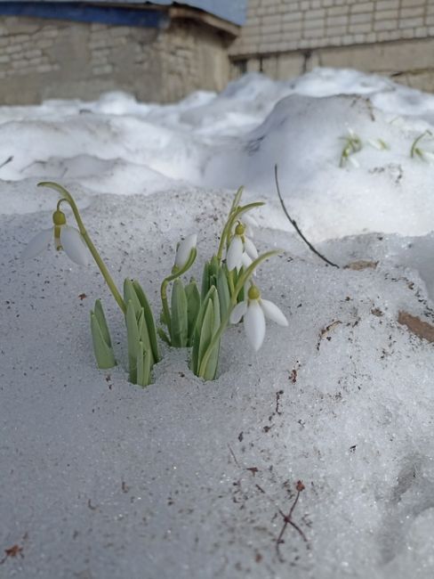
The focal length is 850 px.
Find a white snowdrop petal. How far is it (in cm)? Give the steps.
Position in the image: (254, 324)
Endpoints: (253, 300), (256, 351)
Size in the image = √((256 - 253)² + (351 - 300)²) = 51 px
Physical size ≈ 2.1 cm
Distance from the camera = focal length · physical size / size in the image = 850 · 2.1 / 51 = 35.0 cm
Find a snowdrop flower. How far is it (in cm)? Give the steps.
Position in the image: (60, 240)
Endpoints: (31, 239), (84, 244)
Size in the image = √((84 - 31)² + (244 - 239)²) = 53 px
Physical size ≈ 2.4 cm
Distance from the camera = focal length · physical size / size in the image = 850 · 2.4 / 53 = 38.5 cm
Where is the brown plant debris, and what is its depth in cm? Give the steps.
Position in the image: (290, 522)
Endpoints: (280, 561), (300, 480)
Size in the image = √((300 - 280)² + (561 - 480)²) = 83 px
Physical size ≈ 3.6 cm
Distance from the camera = focal length · physical size / size in the image = 850 · 3.6 / 83 = 36.9 cm
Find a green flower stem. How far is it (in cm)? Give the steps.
Position in the image: (87, 240)
Endpoints: (50, 181), (124, 313)
Size in the image = √((124 - 50)² + (313 - 181)²) = 151 px
Physical size ≈ 7.3 cm
Distance from the camera = focal length · physical size / size in the image = 850 · 7.3 / 151 = 41.1 cm
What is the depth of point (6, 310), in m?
0.466
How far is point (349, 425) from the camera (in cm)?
40.2
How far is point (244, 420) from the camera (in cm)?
39.6
